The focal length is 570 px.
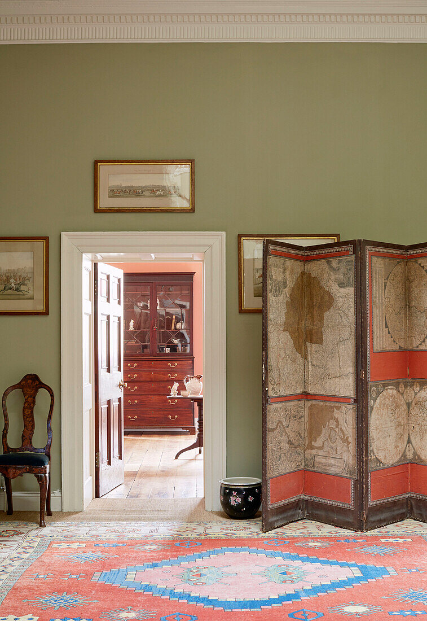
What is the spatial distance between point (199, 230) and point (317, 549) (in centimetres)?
278

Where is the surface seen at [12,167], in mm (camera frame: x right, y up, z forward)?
(-1812, 1282, 5109)

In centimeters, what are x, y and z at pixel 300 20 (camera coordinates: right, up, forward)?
(79, 261, 512)

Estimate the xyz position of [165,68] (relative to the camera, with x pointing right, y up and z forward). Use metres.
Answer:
(-0.43, 2.19, 5.14)

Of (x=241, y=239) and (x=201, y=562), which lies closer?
(x=201, y=562)

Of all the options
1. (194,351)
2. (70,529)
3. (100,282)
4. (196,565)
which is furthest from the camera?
(194,351)

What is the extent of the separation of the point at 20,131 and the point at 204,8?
197cm

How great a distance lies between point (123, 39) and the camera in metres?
5.12

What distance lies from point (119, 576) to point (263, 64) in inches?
171

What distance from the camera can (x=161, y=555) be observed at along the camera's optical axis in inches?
153

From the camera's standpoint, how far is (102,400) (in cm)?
561

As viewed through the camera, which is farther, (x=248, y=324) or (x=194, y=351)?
(x=194, y=351)

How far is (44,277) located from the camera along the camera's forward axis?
507cm

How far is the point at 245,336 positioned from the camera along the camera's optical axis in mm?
5102

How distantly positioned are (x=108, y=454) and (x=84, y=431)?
0.70m

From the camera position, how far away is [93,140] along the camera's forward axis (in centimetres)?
512

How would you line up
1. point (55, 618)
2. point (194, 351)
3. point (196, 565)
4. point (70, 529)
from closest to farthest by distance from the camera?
point (55, 618) < point (196, 565) < point (70, 529) < point (194, 351)

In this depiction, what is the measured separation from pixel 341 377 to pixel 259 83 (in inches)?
108

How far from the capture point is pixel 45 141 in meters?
5.11

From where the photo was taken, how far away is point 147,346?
31.9 ft

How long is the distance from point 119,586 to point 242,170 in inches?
137

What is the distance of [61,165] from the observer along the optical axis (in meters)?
5.11
